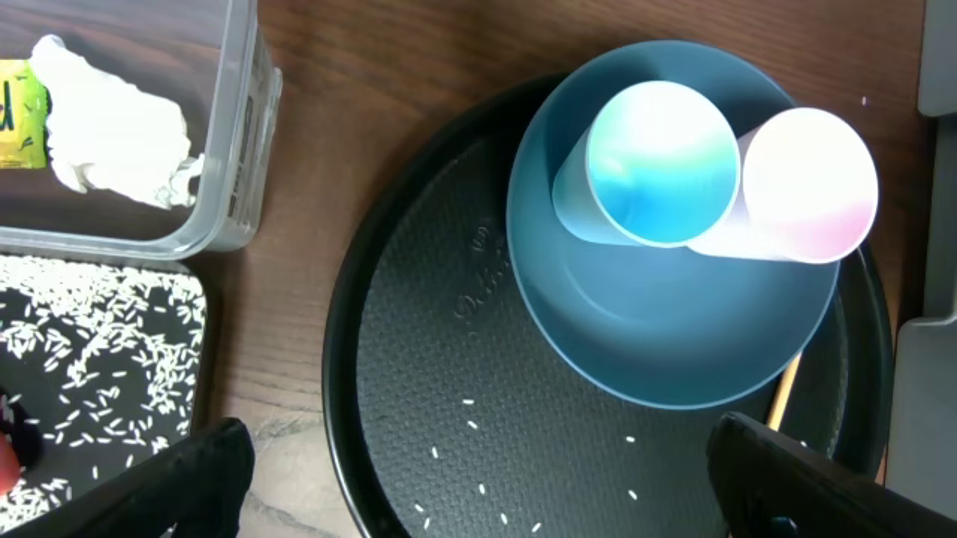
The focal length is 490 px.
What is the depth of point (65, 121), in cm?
23.5
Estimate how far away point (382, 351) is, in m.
0.276
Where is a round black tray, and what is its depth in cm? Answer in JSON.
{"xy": [583, 462], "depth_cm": 29.5}
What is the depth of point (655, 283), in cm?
30.7
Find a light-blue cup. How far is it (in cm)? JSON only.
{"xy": [649, 172], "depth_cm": 26.9}
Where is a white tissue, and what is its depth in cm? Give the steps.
Position in the image: (117, 142)
Opposite edges: (77, 190), (135, 87)
Size in pixels = √((135 − 77)² + (190 − 87)²) = 118 px
Physical size ≈ 5.9 cm
Distance = focal length × physical size ÷ size in pixels = 490 × 5.9 ÷ 118 = 24.5 cm
